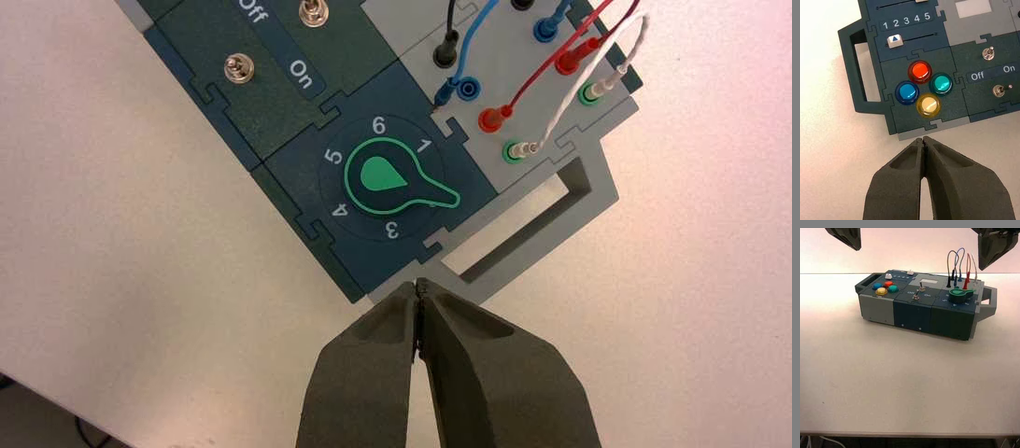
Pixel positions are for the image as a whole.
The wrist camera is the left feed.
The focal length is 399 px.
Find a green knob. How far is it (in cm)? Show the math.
Position in the image: (386, 180)
Endpoints: (396, 139), (403, 208)
Span in the image = √((403 − 396)² + (208 − 139)²) = 69 px
True span ≈ 3.7 cm
Depth = focal length × true span ÷ span in the image = 399 × 3.7 ÷ 69 = 21.4 cm
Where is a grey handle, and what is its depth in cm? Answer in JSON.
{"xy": [542, 222], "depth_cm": 24.9}
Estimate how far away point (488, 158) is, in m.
0.23
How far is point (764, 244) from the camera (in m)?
0.32
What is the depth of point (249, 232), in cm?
31.8
